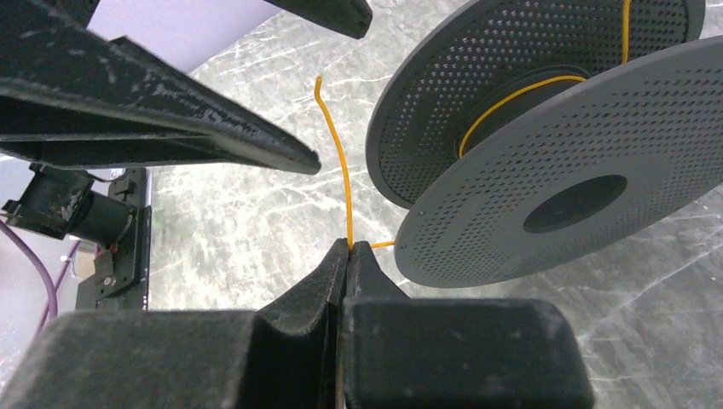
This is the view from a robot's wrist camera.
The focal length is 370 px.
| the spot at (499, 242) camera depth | 19.3 centimeters |
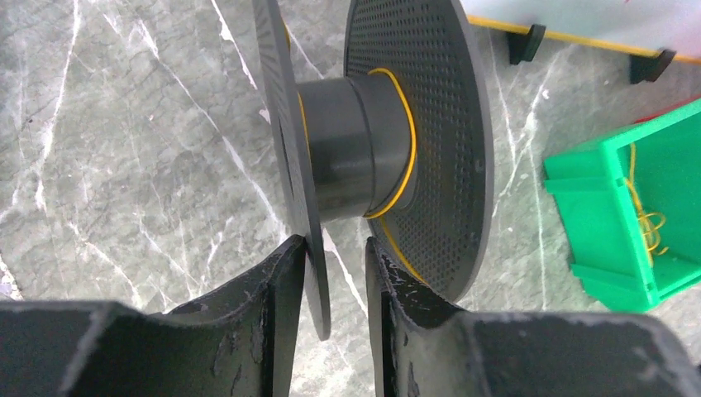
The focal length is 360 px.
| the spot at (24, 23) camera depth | 26.3 centimeters |
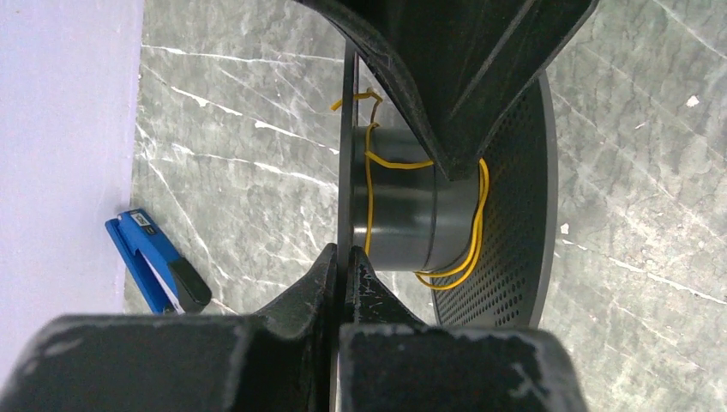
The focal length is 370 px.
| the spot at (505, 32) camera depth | 10.4 centimeters |
